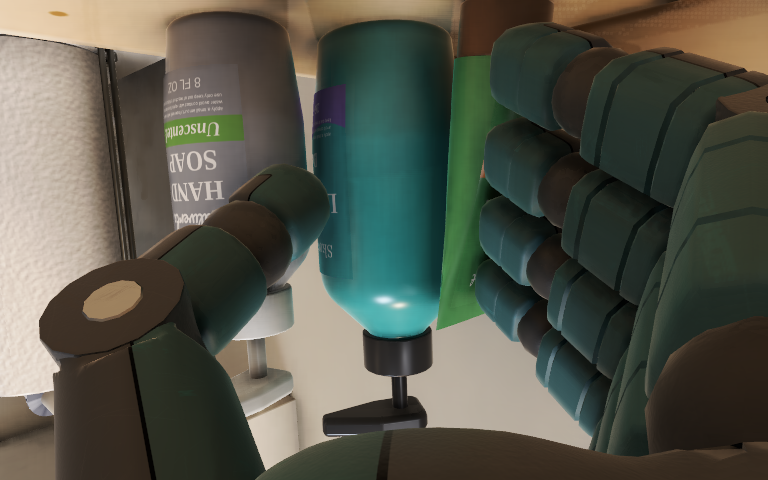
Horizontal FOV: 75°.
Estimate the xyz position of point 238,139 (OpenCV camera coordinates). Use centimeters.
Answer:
(-5.4, -3.7, 18.4)

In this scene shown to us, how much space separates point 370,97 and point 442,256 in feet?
0.240

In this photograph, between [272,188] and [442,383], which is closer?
[272,188]

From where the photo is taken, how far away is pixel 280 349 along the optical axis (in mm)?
451

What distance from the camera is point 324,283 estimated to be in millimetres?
233

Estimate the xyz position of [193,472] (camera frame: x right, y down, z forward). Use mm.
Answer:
(-31, 38, 80)

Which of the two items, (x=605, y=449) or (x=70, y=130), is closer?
(x=605, y=449)

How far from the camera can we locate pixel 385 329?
230 mm

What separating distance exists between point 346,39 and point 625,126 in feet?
0.443

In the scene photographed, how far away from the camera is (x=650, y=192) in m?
0.105

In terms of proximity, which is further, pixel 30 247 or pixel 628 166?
pixel 30 247

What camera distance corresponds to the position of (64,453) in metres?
0.088

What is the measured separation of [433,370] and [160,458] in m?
0.263

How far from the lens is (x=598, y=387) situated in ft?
0.471

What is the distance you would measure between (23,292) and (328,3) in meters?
0.351

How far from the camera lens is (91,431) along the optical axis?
0.087m

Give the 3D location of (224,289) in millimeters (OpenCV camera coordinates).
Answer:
(-41, 13, 128)

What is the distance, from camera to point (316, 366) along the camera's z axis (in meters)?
0.417

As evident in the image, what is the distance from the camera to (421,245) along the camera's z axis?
210mm

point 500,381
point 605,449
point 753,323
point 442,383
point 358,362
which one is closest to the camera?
point 753,323

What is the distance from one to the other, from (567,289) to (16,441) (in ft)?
2.923

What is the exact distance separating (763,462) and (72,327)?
12.0cm

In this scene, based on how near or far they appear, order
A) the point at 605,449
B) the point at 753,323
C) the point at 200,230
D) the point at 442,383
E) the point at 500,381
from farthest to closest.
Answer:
1. the point at 442,383
2. the point at 500,381
3. the point at 200,230
4. the point at 605,449
5. the point at 753,323
